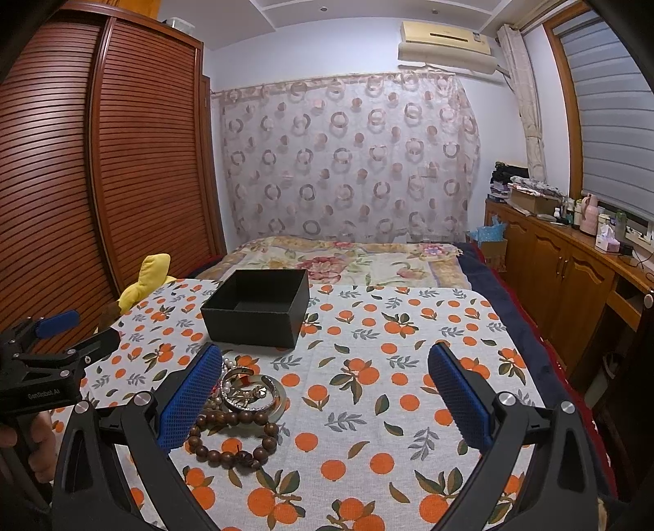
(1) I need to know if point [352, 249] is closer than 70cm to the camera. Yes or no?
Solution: no
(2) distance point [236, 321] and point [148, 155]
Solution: 103.2cm
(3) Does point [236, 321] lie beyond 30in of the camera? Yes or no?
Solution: no
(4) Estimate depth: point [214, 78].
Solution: 174.5cm
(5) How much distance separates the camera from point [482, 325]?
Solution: 32.4cm
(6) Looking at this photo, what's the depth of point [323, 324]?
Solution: 36.7cm
